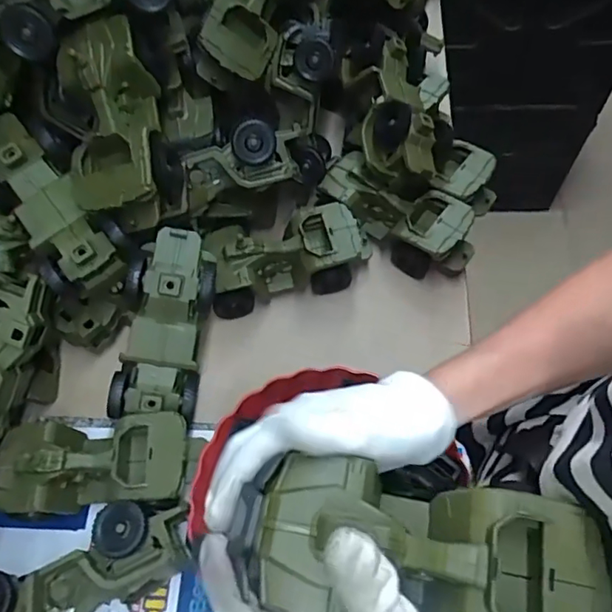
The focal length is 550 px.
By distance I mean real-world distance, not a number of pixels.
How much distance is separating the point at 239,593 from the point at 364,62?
539 mm

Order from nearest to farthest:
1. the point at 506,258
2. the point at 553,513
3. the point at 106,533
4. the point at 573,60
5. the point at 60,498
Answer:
the point at 553,513 < the point at 106,533 < the point at 60,498 < the point at 573,60 < the point at 506,258

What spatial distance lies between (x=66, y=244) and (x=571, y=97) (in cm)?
114.3

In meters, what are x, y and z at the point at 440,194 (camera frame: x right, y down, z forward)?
(0.149, -0.124, 0.607)

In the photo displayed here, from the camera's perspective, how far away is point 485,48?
1064 mm

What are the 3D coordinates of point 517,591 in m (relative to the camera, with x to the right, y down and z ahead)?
(0.111, 0.151, 0.288)

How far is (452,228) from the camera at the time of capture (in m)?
0.585

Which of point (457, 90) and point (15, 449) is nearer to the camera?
point (15, 449)

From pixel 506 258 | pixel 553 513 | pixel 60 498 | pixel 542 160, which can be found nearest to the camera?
pixel 553 513

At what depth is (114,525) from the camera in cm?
45.3

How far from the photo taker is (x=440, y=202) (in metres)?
0.604

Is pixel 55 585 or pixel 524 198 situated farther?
pixel 524 198

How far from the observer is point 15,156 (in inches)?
19.56

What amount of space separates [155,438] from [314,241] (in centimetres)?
27.1

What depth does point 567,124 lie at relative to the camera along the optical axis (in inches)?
50.06

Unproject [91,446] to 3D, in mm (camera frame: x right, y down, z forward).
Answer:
(-210, 137, 535)

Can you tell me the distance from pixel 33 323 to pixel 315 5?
46.8 cm

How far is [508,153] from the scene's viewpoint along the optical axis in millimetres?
1328

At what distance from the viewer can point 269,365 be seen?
662 mm

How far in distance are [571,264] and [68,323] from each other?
148.5 cm

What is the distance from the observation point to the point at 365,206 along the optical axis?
62.9 cm

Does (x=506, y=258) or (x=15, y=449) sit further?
(x=506, y=258)

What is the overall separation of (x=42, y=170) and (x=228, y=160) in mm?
175
